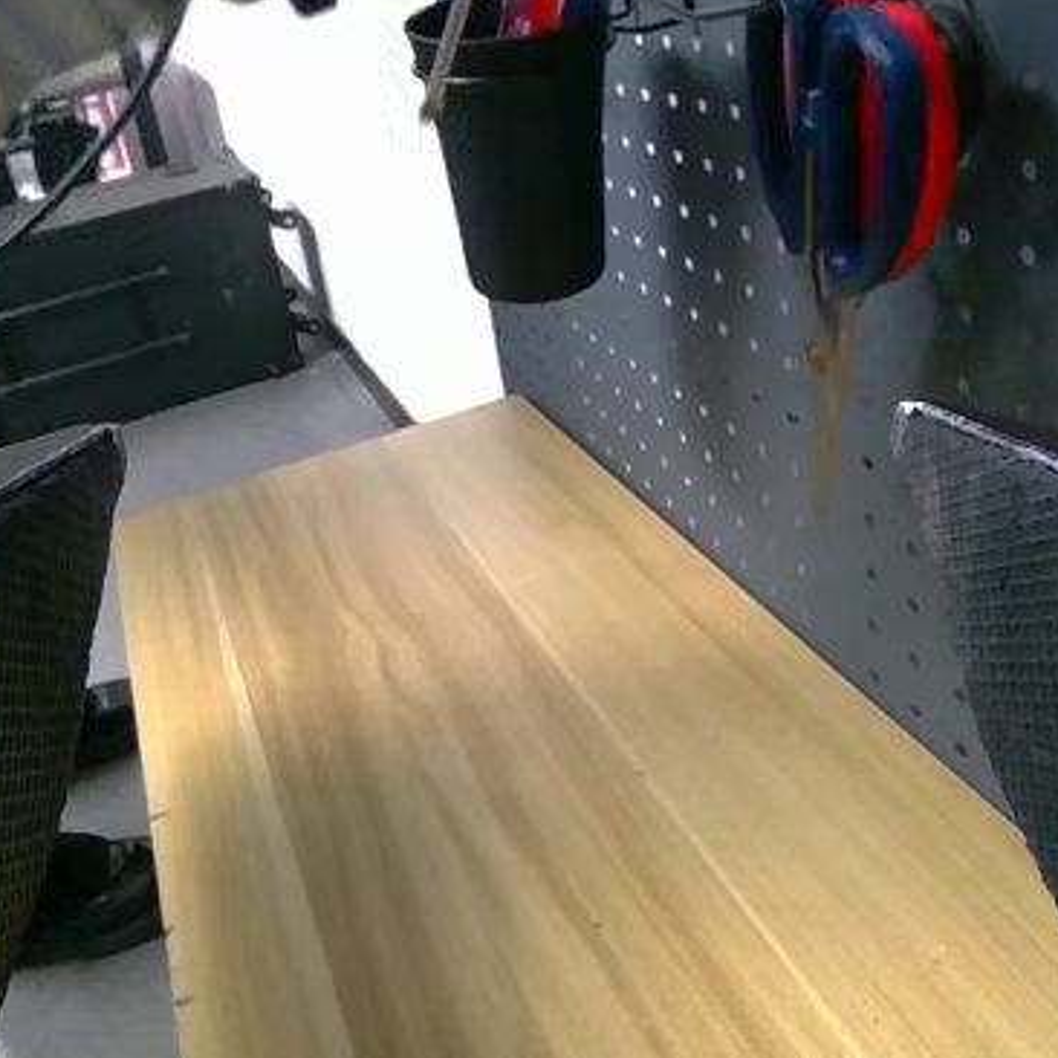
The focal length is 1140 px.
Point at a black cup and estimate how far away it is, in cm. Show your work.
Location: (504, 160)
Endpoints: (443, 145), (599, 147)
Size in the image = √((599 - 443)² + (147 - 145)²) = 156 px
Physical size ≈ 6.0 cm
Depth = focal length · physical size / size in the image = 1140 · 6.0 / 156 = 43.8 cm
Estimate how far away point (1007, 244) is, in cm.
32.0
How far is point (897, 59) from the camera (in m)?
0.282
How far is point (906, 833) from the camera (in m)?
0.383
